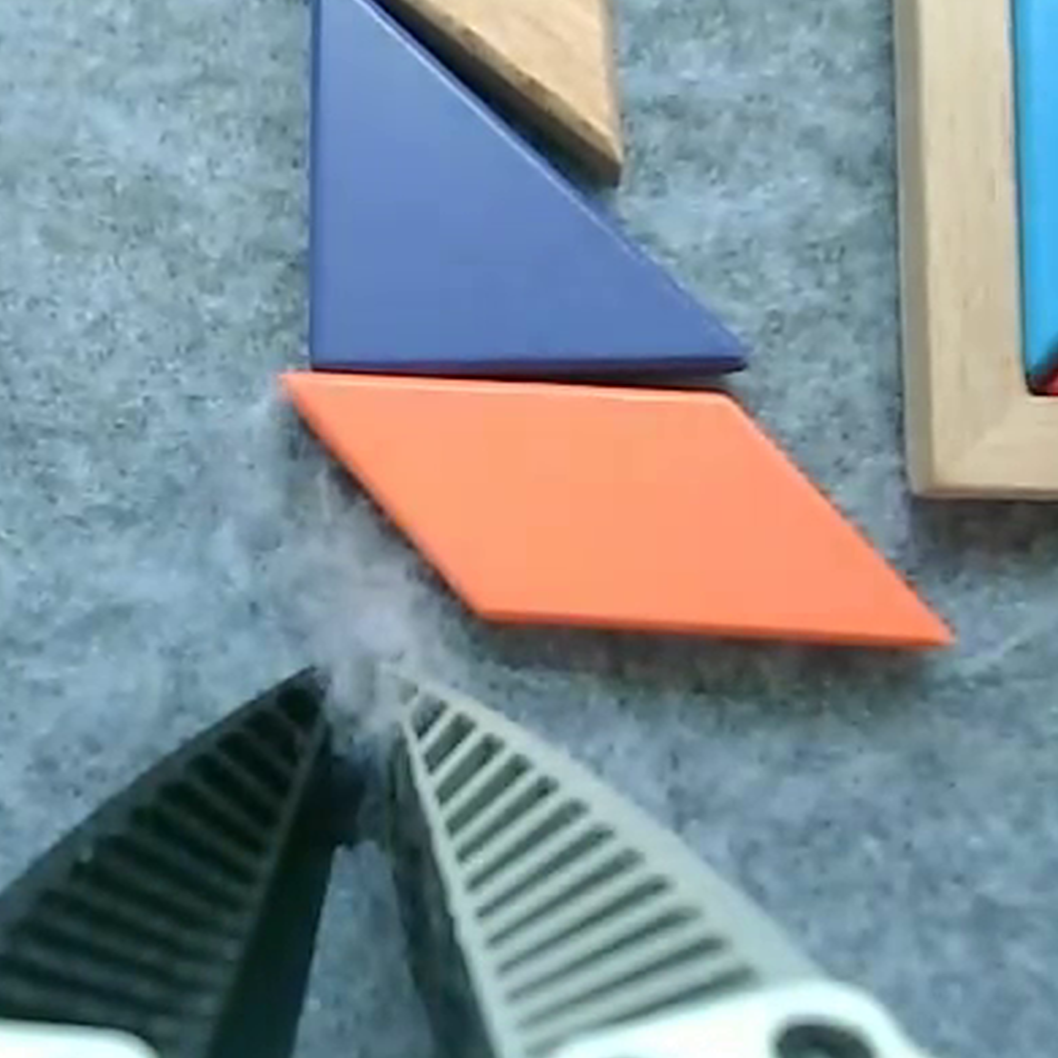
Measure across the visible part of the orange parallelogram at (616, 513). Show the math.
Real size ≈ 2.5 cm
Endpoints: (609, 626), (625, 388)
Apparent size = √((625 - 609)² + (626 - 388)²) = 239 px
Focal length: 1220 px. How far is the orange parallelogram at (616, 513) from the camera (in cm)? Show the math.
Distance from the camera = focal length · real size / apparent size = 1220 · 2.5 / 239 = 12.8 cm
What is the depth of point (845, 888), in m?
0.13
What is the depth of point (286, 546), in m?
0.14
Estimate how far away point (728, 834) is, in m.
0.13
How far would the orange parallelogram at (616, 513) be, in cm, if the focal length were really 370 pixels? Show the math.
Distance from the camera = focal length · real size / apparent size = 370 · 2.5 / 239 = 3.9 cm
